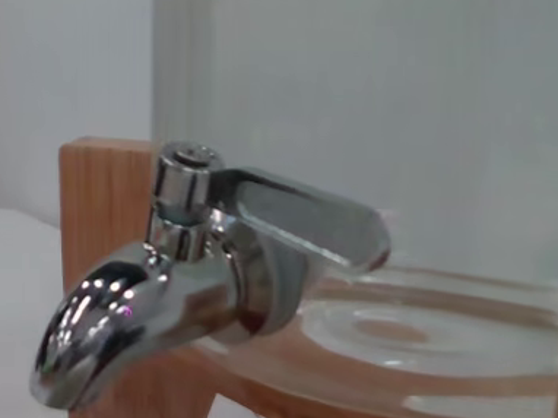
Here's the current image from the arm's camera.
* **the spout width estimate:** 2.2 cm
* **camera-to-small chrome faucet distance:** 20.0 cm
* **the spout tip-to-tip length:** 4.8 cm
